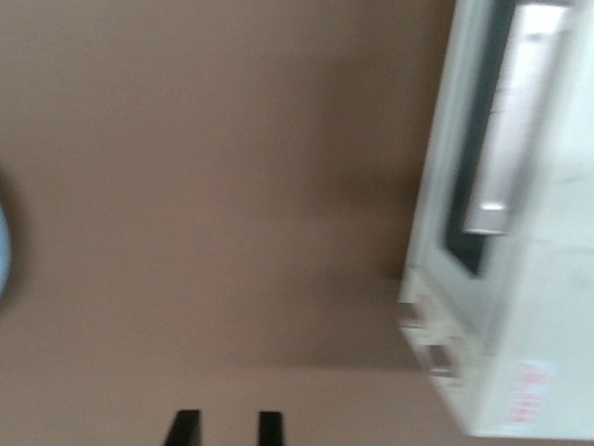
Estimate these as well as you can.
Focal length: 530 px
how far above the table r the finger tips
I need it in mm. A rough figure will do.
Approx. 361 mm.
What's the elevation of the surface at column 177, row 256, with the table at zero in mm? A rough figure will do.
Approx. 0 mm.
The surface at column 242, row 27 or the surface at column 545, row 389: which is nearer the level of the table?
The surface at column 242, row 27.
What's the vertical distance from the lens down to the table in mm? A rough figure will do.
Approx. 488 mm.
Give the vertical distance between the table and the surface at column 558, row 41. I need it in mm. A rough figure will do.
Approx. 191 mm.
